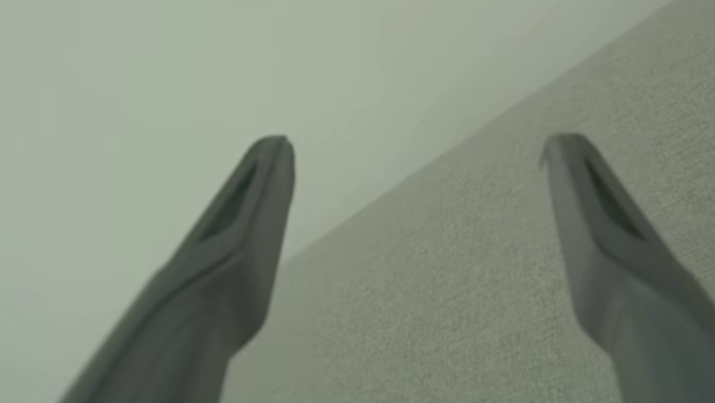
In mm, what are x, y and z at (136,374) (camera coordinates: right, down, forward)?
(-23, 18, 72)

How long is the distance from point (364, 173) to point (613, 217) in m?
0.650

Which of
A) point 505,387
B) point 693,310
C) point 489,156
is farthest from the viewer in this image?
point 489,156

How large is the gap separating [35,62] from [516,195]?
0.575m

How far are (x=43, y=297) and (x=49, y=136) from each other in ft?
1.003

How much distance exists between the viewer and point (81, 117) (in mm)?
758

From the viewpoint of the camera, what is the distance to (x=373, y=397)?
38.4 centimetres

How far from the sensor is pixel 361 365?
41.5 centimetres

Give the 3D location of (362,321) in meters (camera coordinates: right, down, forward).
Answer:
(0.005, 0.078, 0.447)

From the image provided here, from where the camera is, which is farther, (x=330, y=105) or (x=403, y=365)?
(x=330, y=105)

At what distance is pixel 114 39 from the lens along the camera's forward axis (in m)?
0.682

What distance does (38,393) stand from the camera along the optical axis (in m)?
1.153

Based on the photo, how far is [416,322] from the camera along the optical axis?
39.8 centimetres

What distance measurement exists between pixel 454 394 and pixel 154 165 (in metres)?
0.555

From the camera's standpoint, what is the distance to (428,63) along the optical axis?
0.632 m

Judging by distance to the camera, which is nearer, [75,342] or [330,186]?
[330,186]

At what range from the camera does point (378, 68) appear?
64.7cm

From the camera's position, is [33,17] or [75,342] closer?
[33,17]

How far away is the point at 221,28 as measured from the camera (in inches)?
25.63

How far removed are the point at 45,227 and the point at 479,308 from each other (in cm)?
71.5

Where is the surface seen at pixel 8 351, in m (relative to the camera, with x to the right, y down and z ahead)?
(-0.549, 0.232, 1.092)

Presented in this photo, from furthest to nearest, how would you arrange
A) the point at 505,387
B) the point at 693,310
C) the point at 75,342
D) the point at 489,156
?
the point at 75,342 → the point at 489,156 → the point at 505,387 → the point at 693,310

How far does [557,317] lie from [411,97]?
0.388 metres
